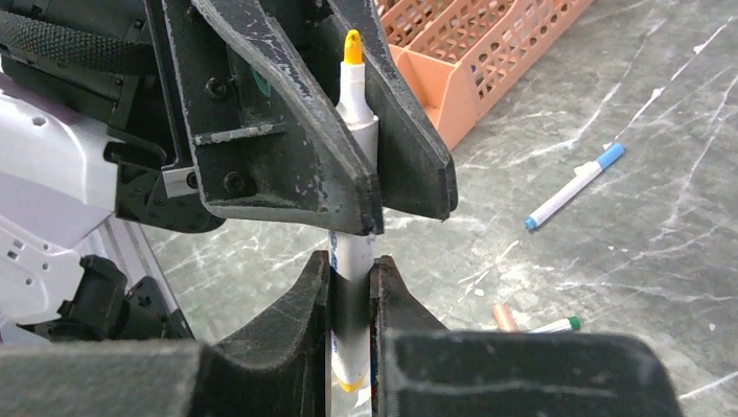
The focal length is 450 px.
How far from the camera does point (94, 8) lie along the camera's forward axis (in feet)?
0.638

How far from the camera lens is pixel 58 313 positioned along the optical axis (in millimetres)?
415

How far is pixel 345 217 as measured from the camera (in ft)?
0.321

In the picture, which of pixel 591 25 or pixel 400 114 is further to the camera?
pixel 591 25

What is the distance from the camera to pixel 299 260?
529 mm

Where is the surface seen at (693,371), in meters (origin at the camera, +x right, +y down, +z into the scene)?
(0.235, 0.118, 0.321)

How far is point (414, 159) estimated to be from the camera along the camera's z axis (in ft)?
0.337

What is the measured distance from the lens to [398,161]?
108 millimetres

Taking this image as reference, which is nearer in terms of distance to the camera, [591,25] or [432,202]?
[432,202]

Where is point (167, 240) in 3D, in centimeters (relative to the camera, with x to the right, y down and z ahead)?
(-28.6, 4.6, 64.9)

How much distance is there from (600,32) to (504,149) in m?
0.204

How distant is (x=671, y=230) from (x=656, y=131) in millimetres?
115

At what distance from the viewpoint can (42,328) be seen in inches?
17.11

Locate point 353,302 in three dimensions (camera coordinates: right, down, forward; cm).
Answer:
(-0.4, 2.6, 12.5)

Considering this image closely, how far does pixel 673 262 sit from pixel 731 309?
51 millimetres

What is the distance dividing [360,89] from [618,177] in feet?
1.327

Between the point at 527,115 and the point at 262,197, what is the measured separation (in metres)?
0.444

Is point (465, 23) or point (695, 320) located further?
point (465, 23)

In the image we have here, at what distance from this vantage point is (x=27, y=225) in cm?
67.5

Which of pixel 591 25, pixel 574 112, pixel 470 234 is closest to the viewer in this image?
pixel 470 234

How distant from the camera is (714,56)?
462mm

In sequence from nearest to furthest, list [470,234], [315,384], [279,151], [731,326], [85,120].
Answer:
[315,384] < [279,151] < [85,120] < [731,326] < [470,234]

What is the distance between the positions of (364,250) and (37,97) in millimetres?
212
